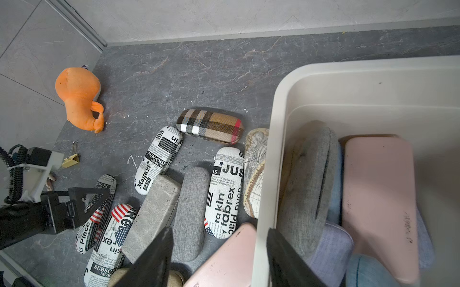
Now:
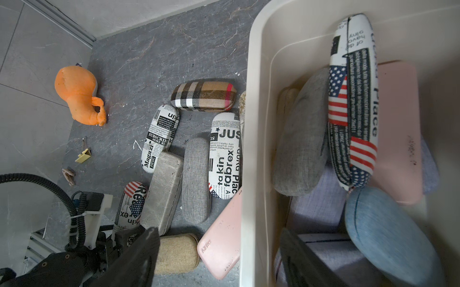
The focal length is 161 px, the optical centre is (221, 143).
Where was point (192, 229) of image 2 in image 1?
[179, 266]
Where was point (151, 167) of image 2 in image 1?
[144, 189]
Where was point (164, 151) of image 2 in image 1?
[161, 173]
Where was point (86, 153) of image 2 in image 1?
[74, 159]
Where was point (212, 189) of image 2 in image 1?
[207, 226]
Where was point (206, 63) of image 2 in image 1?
[216, 93]
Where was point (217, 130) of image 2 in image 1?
[220, 165]
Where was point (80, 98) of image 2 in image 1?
[80, 101]
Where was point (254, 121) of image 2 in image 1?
[273, 184]
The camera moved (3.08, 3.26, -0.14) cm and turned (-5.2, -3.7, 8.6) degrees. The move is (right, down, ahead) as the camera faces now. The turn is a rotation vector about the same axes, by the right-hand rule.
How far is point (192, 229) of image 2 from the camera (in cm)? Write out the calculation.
Match in image 1: (179, 266)
Lens distortion: small, but non-square pixels can throw off triangulation
Depth by eye ≈ 34.2 cm
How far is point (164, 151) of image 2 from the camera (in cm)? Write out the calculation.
Match in image 1: (161, 173)
Lens distortion: small
Corrected for the turn = (161, 173) rotated by (5.2, 3.7, -8.6) degrees = (177, 165)
Parallax in y = 165 - 151 = 14 px
Pixels from centre = 165 - 143 = 22 px
Depth = (focal length · move down - pixels from centre · move ahead) / parallax = (161 · 3.26 - 22 · (-0.14)) / 14 = (524.86 - (-3.08)) / 14 = 527.94 / 14 = 37.7 cm
